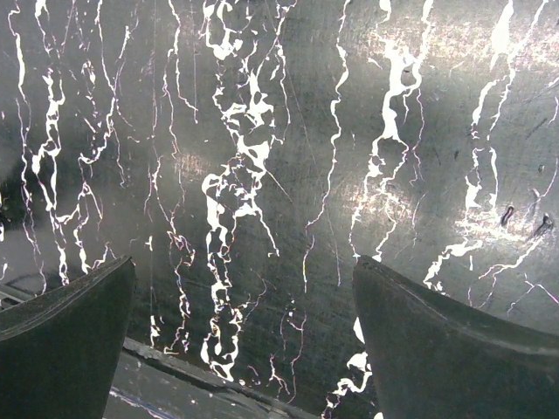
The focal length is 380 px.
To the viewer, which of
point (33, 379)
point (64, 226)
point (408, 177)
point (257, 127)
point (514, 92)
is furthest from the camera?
point (64, 226)

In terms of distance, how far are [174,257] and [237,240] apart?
7.5 centimetres

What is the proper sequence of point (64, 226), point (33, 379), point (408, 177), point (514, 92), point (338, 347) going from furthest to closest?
point (64, 226) → point (338, 347) → point (408, 177) → point (514, 92) → point (33, 379)

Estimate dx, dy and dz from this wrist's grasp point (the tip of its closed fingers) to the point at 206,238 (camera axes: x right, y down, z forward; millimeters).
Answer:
(-47, 8, 195)

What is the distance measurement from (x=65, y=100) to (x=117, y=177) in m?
0.090

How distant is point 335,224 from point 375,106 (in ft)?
0.300

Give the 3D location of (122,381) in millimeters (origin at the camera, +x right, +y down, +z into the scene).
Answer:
(-196, 216, 454)

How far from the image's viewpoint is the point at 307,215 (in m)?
0.305

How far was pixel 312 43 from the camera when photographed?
266mm

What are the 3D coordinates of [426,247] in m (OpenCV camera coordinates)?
(0.105, 0.027, 0.282)

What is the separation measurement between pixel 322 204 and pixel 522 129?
13.5 centimetres

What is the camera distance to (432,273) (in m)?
0.286

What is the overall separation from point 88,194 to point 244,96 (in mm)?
203

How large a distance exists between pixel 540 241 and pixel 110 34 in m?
0.362

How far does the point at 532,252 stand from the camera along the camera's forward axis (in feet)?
0.855

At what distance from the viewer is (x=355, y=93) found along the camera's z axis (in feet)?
0.874

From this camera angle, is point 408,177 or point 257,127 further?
point 257,127

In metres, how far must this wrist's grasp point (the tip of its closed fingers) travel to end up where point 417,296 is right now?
0.073

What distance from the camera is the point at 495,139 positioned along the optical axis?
24.8 cm

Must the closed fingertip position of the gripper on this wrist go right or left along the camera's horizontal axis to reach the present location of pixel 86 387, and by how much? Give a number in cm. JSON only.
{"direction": "left", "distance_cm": 3.3}

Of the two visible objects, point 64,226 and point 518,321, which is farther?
point 64,226

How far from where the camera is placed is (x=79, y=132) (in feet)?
1.168

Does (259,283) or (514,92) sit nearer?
(514,92)

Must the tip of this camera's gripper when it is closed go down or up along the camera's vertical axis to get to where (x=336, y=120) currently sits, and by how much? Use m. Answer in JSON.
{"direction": "up", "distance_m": 0.083}

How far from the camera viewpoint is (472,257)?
274 mm

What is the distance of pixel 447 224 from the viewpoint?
273 millimetres

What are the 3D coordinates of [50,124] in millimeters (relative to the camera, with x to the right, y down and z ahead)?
(-233, -87, 365)
